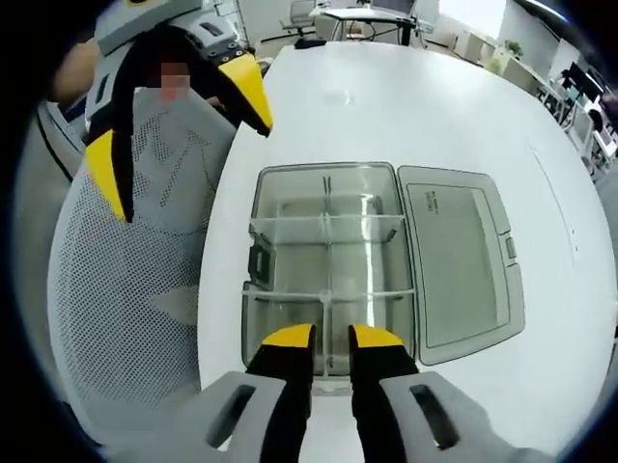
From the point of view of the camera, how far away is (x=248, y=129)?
0.862 ft

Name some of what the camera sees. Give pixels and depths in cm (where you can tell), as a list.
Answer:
- lengthwise divider (326,241): 18.5 cm
- clear glossy plastic box (328,265)
- smooth matt white table (386,106): 26.5 cm
- mesh chair (126,289)

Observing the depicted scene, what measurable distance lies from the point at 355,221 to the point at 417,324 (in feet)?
0.279

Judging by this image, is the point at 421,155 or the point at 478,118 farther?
the point at 478,118

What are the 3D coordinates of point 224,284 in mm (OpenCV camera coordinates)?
(-99, 49, 180)

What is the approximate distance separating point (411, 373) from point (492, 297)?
13.0 cm

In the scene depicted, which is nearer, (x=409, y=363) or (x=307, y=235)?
(x=409, y=363)

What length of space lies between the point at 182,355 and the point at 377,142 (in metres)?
0.346

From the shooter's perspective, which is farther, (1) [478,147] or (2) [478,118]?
(2) [478,118]

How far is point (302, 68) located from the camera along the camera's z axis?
1.127 feet

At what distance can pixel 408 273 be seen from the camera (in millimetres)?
135

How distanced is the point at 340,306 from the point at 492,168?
288 millimetres

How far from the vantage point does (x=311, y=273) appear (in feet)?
0.583

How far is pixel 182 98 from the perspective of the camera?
176 millimetres

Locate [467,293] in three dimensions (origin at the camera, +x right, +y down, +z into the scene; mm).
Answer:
(116, 48, 131)

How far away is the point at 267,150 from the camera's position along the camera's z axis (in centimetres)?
24.0

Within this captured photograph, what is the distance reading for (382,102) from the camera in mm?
269

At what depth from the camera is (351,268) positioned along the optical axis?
17.7cm
